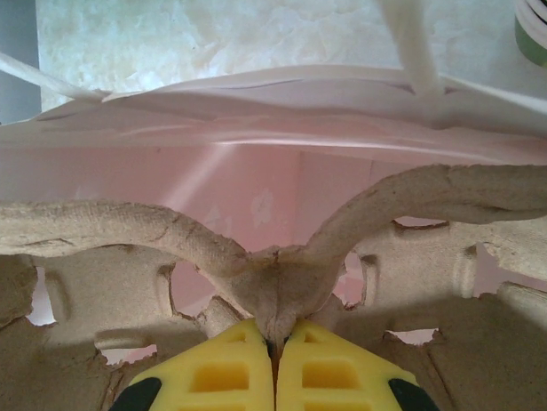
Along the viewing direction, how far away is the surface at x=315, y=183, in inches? I'd estimate 13.4 inches.
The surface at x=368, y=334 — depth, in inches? 4.4 inches.
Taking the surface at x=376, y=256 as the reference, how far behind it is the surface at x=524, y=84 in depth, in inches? The gap is 5.8 inches.
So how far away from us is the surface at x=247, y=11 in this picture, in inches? Looks like 13.8 inches.
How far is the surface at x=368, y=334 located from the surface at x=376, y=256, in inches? About 1.1 inches, straight-line.
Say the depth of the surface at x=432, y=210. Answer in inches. Somewhere near 3.4 inches.
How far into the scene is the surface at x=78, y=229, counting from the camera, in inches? I'd say 3.2 inches.
